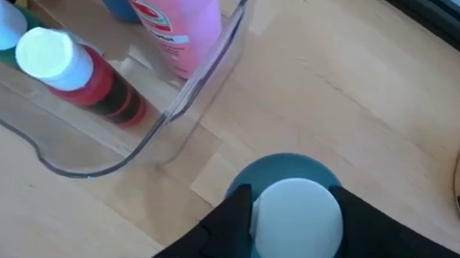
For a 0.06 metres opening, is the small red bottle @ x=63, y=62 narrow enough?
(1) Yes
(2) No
(1) Yes
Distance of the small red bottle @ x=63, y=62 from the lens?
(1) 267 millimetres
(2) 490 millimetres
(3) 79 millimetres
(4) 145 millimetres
(4) 145 millimetres
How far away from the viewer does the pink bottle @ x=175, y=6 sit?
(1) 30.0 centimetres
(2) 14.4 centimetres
(2) 14.4 centimetres
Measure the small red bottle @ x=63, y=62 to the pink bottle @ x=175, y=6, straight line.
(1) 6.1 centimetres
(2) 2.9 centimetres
(1) 6.1 centimetres
